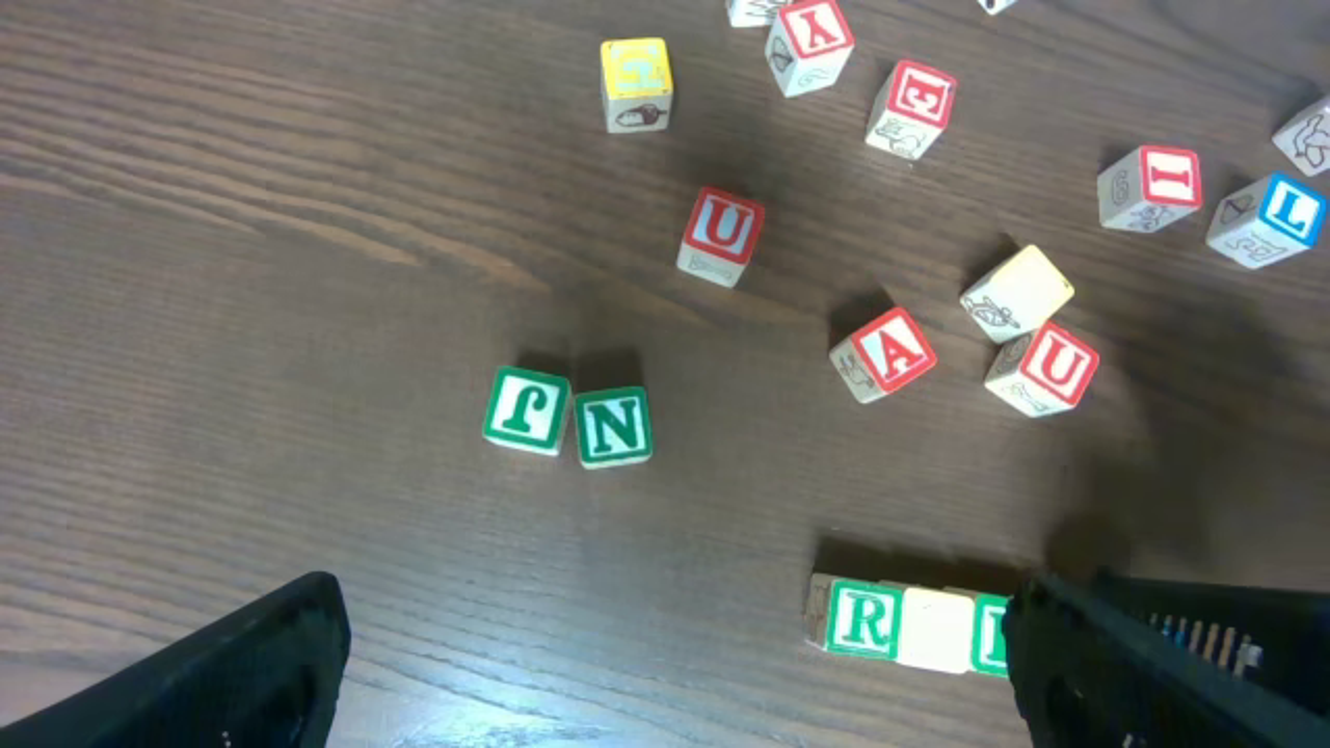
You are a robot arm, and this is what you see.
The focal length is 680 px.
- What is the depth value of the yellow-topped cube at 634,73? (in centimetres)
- 30.6 cm
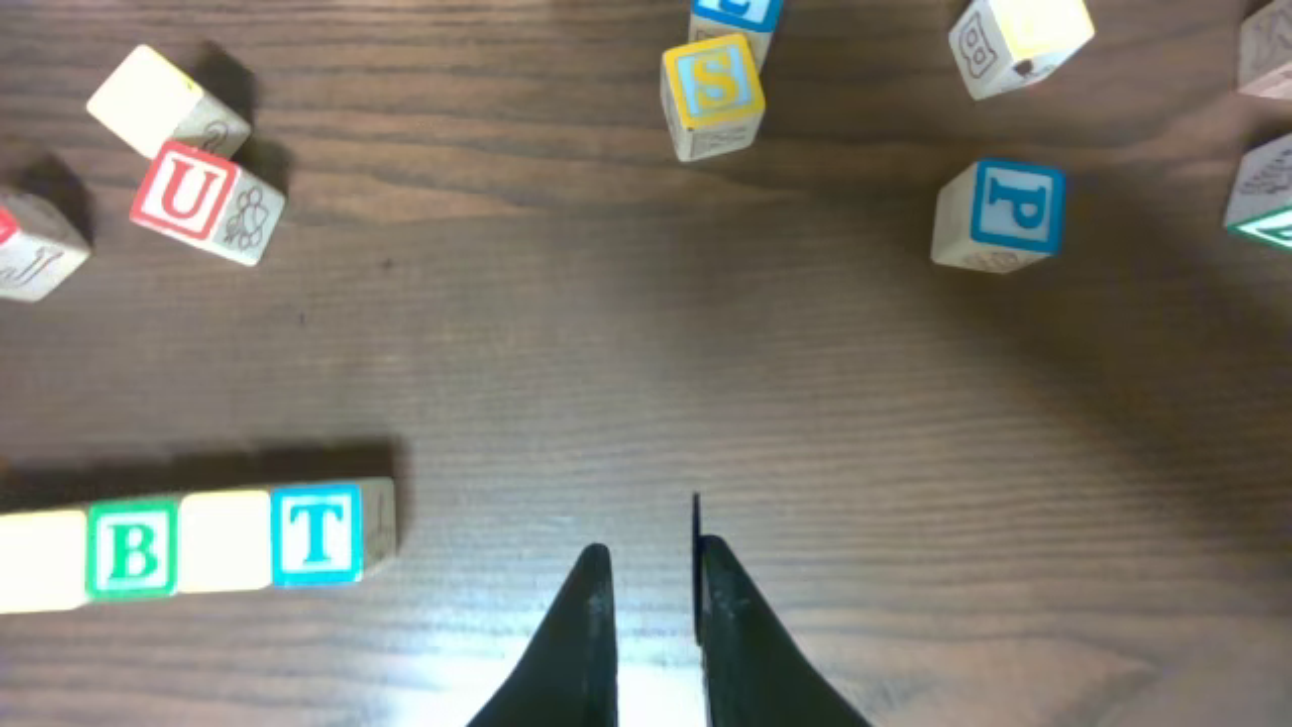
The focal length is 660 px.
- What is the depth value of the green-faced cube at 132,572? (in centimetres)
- 20.9 cm
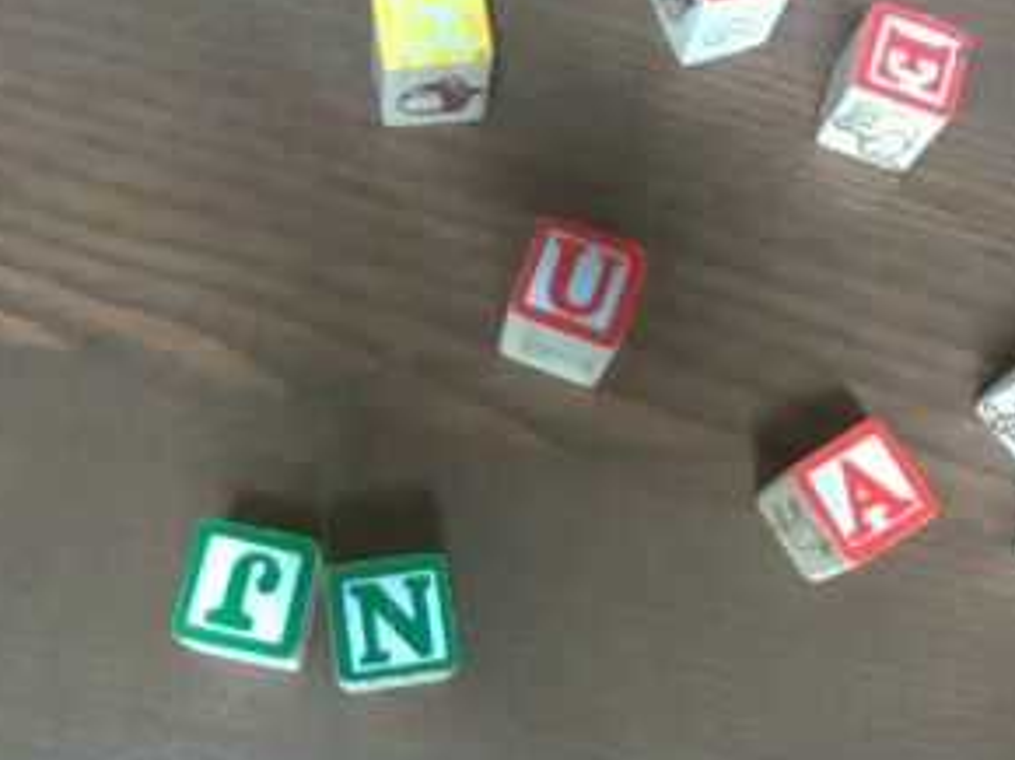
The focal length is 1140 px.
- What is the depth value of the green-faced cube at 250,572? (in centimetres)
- 27.3 cm
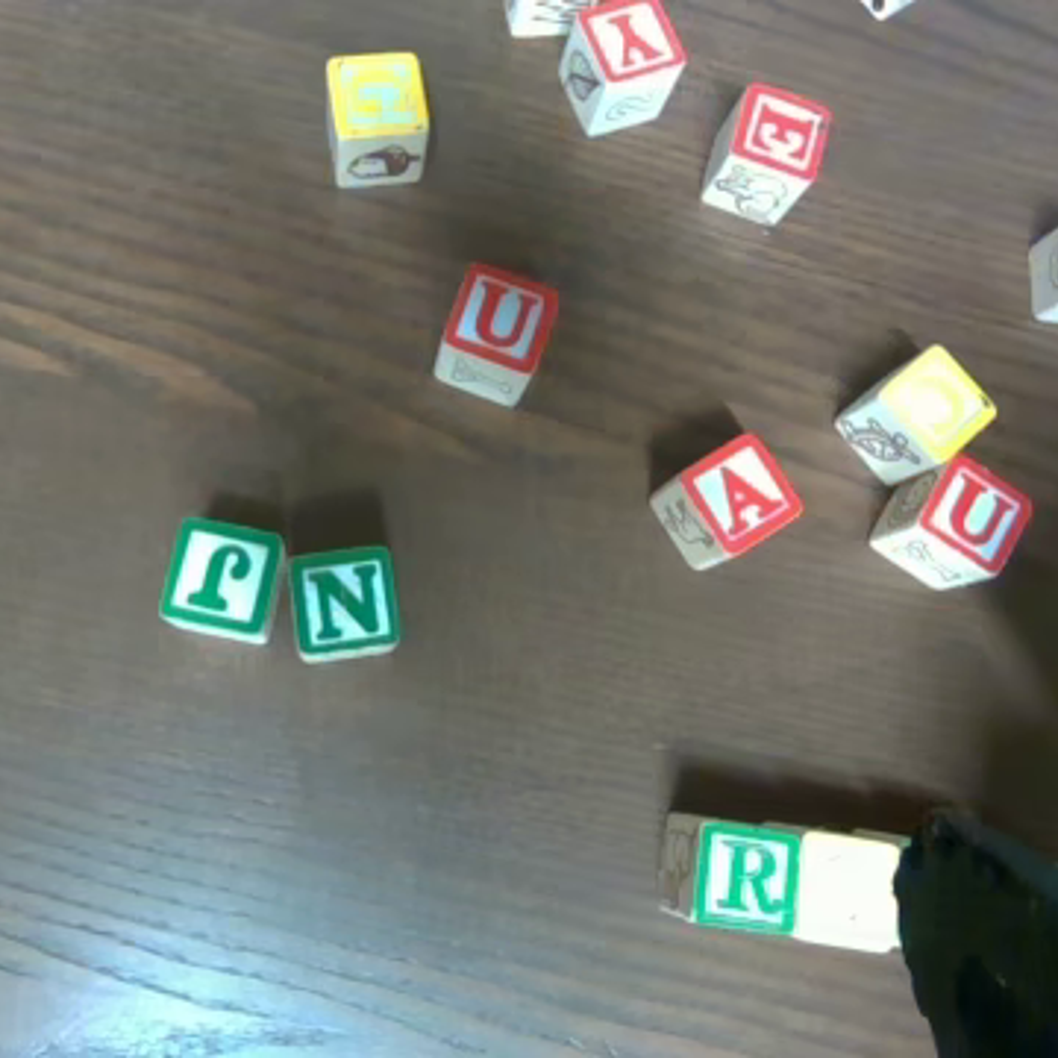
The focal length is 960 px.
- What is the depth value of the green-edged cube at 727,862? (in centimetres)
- 26.9 cm
